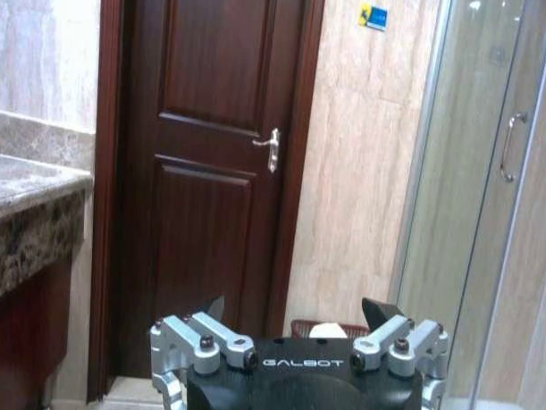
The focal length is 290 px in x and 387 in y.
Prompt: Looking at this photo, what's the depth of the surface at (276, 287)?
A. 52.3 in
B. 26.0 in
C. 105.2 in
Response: A.

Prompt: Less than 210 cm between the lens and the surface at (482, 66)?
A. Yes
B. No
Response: A.

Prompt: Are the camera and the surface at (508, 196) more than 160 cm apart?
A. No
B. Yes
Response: A.

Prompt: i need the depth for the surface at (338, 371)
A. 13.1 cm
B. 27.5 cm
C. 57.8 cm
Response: A.

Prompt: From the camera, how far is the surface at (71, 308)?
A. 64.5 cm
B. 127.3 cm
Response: B.

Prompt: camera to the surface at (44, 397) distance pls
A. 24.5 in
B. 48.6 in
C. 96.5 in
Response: B.

